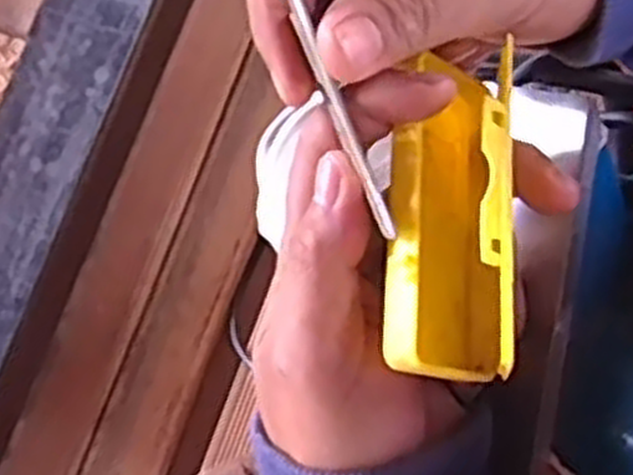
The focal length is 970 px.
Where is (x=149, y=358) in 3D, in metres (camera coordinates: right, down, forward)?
(-0.154, 0.114, 0.953)

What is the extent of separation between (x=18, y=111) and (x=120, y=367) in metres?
0.258

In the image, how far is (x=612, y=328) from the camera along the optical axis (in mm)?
324

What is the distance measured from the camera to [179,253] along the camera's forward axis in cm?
97.6

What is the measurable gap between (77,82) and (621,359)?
2.386ft

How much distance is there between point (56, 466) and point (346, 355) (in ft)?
2.372

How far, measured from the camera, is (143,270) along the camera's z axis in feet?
3.180

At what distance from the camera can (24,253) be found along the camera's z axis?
3.040ft

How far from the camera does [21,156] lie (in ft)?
3.089

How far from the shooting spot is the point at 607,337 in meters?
0.325

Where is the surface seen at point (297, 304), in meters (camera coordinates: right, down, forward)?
(-0.005, 0.018, 0.269)

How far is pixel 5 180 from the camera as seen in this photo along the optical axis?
0.939 metres

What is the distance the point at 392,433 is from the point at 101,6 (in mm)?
771

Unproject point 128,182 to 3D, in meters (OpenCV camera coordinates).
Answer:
(-0.179, -0.055, 0.975)

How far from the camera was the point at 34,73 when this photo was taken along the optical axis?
0.955 m

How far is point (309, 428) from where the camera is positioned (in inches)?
10.75
